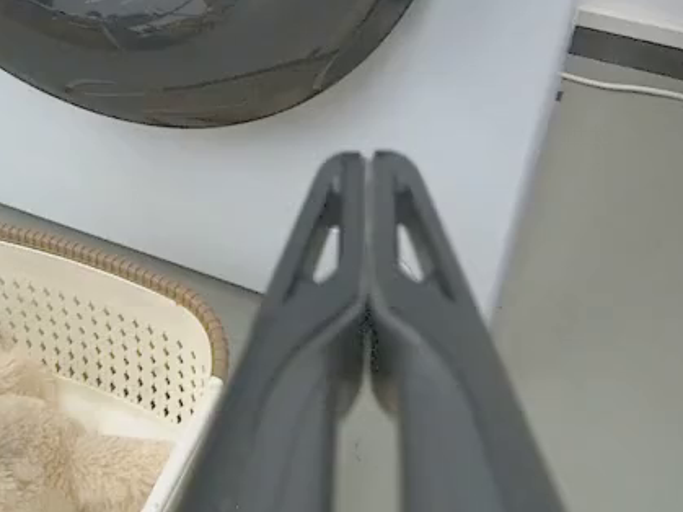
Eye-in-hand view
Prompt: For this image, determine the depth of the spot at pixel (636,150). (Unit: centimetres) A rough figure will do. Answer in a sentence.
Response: The spot at pixel (636,150) is at a depth of 92 cm.

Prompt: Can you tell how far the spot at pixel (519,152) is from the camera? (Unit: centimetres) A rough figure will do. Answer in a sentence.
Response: Looking through the camera, the spot at pixel (519,152) is about 50 cm away.

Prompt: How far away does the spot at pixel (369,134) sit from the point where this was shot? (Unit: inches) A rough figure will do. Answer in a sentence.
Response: The spot at pixel (369,134) lies at roughly 21 in from the camera.

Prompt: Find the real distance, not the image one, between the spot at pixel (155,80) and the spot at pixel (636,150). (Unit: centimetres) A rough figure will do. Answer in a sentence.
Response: The direct distance between the spot at pixel (155,80) and the spot at pixel (636,150) works out to 62 cm.

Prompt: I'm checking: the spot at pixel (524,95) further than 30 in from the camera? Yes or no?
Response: No.

